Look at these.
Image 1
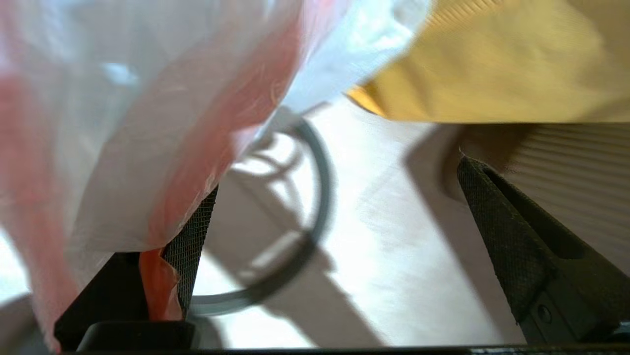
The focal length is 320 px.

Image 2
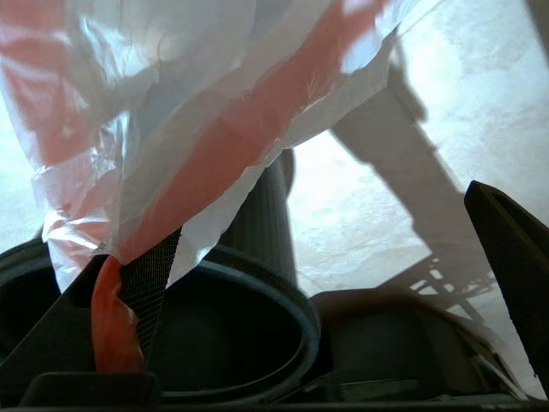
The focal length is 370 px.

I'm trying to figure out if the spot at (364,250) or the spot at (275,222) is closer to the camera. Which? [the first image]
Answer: spot at (275,222)
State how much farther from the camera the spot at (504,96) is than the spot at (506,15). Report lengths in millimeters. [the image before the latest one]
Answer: 67
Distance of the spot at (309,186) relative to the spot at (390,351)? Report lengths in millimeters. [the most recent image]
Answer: 312
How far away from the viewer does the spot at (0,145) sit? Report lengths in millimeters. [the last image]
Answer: 483
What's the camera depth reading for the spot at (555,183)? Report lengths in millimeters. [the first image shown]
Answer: 313
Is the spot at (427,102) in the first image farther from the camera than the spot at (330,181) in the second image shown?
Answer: No.
